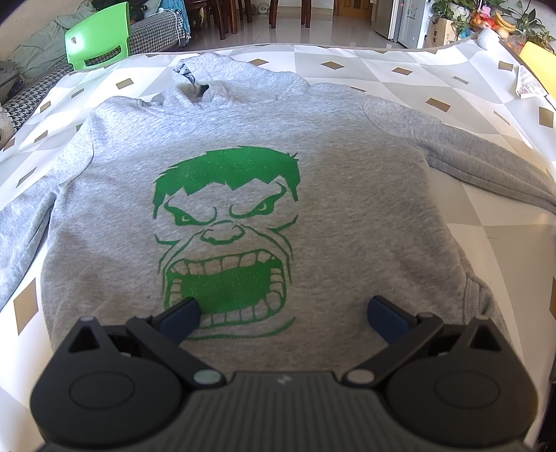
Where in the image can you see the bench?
(487, 87)

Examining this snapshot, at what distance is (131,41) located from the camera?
0.852 meters

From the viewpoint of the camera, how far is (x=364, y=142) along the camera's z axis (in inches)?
9.29

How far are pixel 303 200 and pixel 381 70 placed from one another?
0.503 metres

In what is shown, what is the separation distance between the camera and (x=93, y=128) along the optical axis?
0.798ft

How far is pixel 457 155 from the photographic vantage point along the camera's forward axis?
0.225m

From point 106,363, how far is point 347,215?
0.170m

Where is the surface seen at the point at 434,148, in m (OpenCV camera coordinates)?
(0.165, -0.098, 0.234)

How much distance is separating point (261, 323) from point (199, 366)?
76 mm

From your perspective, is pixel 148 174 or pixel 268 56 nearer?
pixel 148 174

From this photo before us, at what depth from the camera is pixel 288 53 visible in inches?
20.81

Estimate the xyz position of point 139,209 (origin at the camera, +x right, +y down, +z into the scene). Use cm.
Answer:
(-12.3, -2.6, 19.7)

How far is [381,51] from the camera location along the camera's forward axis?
0.569 m

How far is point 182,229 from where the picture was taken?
0.591 ft

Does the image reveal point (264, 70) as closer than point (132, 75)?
Yes

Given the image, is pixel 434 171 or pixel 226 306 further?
pixel 434 171

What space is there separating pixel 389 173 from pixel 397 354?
177mm

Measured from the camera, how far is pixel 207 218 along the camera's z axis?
18.5 cm
